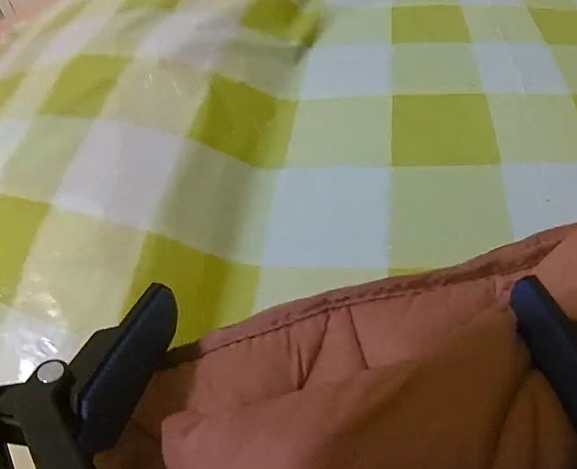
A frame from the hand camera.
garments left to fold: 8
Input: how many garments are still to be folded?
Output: There are 8 garments left to fold.
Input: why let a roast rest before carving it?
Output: Resting helps the meat hold on to its juices when it's cut.
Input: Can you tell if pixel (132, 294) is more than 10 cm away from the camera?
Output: Yes
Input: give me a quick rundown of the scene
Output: A rust-pink quilted fabric item is bunched up in the foreground, between two dark gripper fingers. Behind it is a green and white checked covering, smooth on the right and rippled on the left.
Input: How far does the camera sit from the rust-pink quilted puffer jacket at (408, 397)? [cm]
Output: 8.6
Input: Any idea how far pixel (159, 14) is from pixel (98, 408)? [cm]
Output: 27.0
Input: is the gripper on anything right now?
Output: The gripper's fingers are on either side of the padded rust-pink fabric and appear to be touching it.
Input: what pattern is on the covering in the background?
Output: Green and white checks
